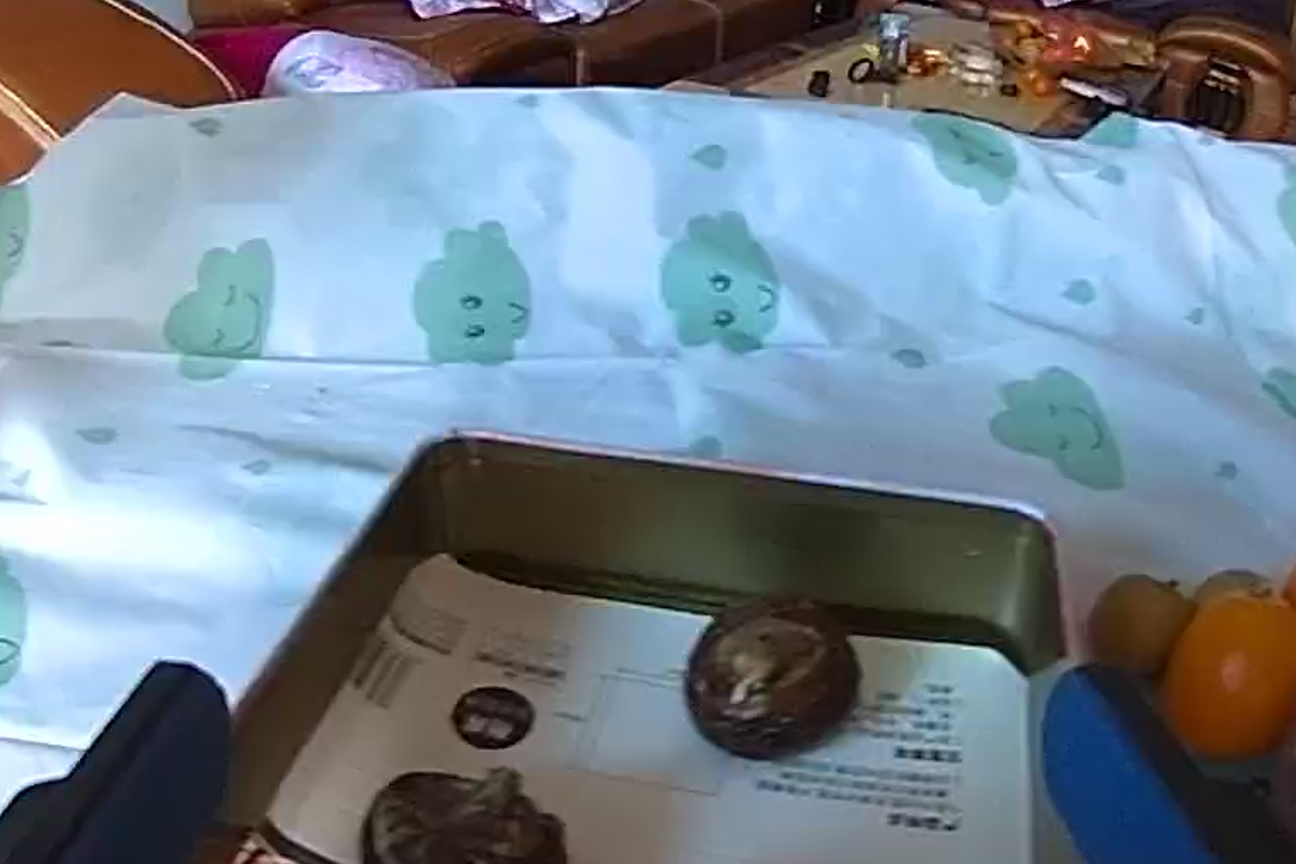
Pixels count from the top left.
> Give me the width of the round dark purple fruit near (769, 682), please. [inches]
1.5 in
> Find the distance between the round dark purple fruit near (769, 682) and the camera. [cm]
21.2 cm
